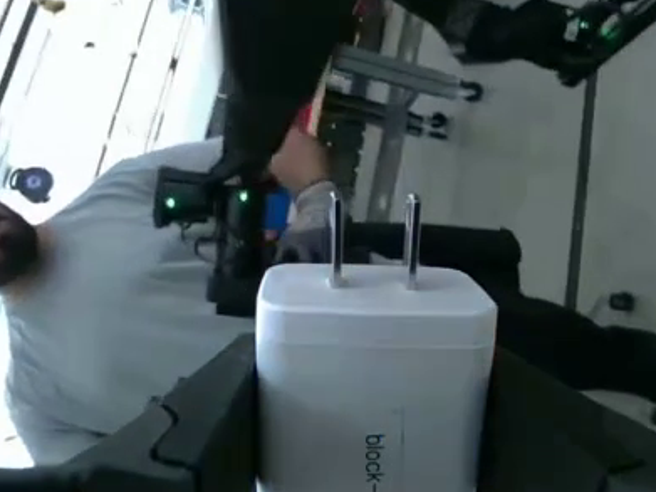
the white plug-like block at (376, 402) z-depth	87 millimeters
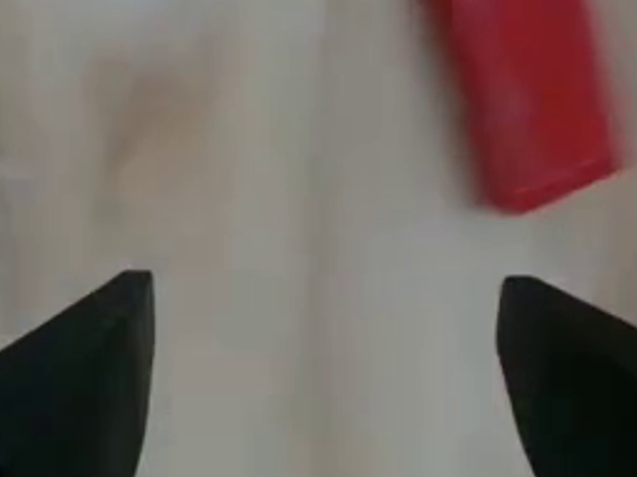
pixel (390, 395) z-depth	205 millimeters
